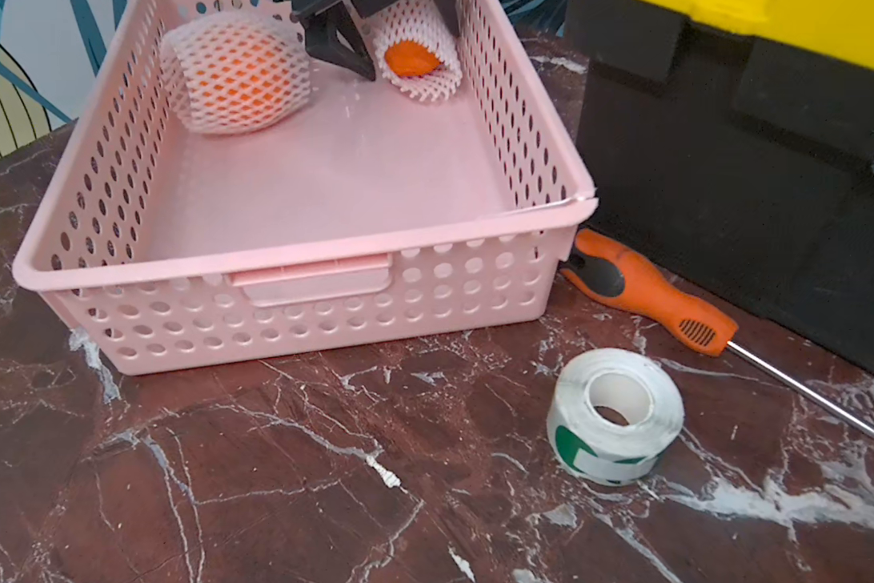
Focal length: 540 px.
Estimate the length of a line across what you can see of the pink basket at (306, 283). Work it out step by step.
Real size ≈ 25.2 cm
Opposite edges: (50, 182), (556, 113)
Apparent size = √((556 − 50)² + (182 − 113)²) = 511 px
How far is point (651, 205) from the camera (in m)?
0.294
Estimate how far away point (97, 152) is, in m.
0.307
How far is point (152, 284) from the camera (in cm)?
23.1
